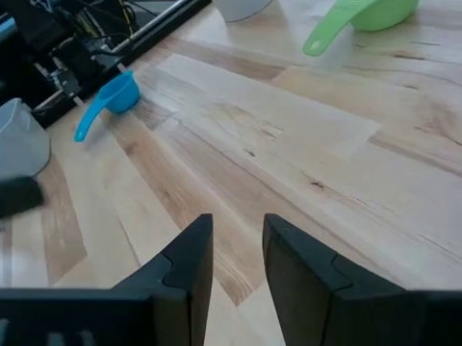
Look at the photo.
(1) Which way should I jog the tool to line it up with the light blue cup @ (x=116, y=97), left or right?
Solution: Left
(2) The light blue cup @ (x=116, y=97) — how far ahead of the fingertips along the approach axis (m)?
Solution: 0.382 m
